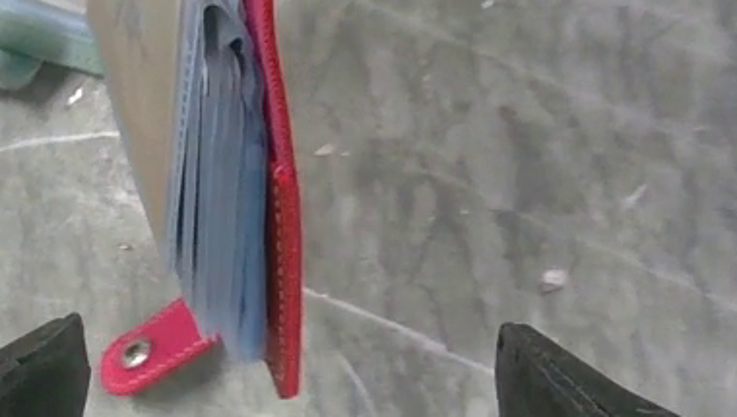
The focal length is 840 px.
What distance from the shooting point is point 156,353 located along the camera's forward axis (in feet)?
0.694

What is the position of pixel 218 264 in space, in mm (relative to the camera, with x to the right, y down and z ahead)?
(-25, 9, 137)

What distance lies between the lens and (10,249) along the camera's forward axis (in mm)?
232

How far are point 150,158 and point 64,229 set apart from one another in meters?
0.103

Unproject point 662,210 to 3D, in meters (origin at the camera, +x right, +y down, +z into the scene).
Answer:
(0.074, 0.001, 0.219)

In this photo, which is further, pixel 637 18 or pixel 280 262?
pixel 637 18

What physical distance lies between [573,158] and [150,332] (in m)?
0.119

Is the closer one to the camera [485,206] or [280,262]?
[280,262]

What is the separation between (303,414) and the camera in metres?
0.219

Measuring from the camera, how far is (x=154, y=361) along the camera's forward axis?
211 millimetres

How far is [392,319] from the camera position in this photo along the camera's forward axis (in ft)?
0.723

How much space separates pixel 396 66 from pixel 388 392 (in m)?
0.087

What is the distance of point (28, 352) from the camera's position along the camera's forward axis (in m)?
0.122

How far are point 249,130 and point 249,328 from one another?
0.128 ft

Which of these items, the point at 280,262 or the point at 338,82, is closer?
the point at 280,262

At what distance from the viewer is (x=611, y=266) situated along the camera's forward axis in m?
0.218

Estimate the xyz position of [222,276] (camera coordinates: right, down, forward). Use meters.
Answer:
(-0.024, 0.011, 0.138)

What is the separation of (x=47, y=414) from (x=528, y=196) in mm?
136

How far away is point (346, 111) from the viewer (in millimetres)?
230

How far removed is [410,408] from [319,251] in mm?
47

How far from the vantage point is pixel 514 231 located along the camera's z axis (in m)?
0.221
